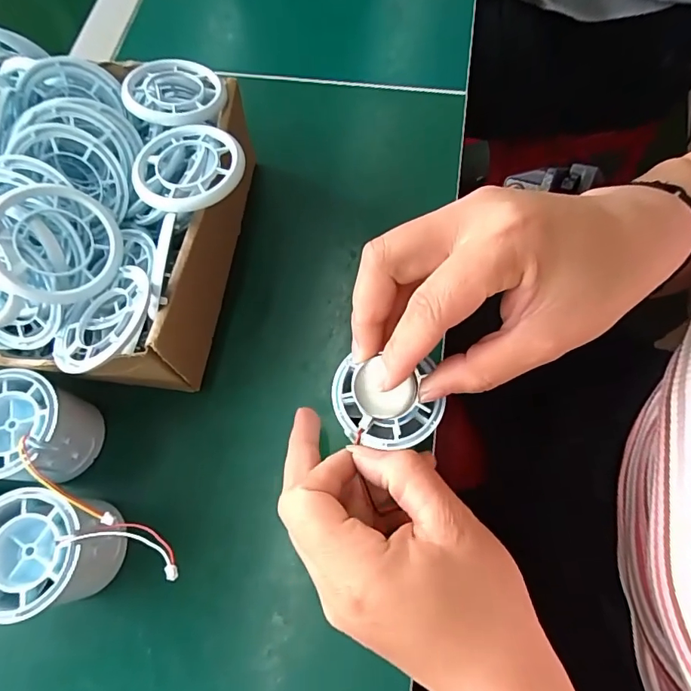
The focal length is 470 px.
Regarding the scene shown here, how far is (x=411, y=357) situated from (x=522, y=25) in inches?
23.59

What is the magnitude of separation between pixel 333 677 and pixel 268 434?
12.7cm

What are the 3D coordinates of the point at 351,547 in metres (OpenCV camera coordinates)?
(0.002, 0.078, 0.179)

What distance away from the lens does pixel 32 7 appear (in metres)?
0.755

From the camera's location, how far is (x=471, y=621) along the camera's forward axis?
0.173 m

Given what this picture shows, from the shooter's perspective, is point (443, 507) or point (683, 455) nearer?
point (443, 507)

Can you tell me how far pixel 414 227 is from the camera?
0.195m

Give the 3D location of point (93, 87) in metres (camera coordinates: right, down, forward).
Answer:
(-0.142, -0.145, 0.261)

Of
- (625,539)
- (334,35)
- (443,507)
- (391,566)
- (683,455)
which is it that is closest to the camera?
(391,566)

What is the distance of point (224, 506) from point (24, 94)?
250mm

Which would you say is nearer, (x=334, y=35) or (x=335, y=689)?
(x=335, y=689)

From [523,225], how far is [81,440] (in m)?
0.252

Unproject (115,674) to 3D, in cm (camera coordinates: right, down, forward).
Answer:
(-11.7, 16.7, 23.6)

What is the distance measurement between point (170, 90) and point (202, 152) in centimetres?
6.7

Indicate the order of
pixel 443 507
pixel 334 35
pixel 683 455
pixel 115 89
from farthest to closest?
pixel 334 35, pixel 115 89, pixel 683 455, pixel 443 507

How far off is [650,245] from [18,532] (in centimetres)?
31.9

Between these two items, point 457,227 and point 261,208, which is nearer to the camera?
point 457,227

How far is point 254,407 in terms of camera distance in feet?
0.924

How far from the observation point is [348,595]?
0.174 metres

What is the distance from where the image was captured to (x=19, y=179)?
224mm

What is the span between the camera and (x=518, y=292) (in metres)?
0.188

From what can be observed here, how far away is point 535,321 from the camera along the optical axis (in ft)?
0.631

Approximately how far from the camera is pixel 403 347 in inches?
7.68
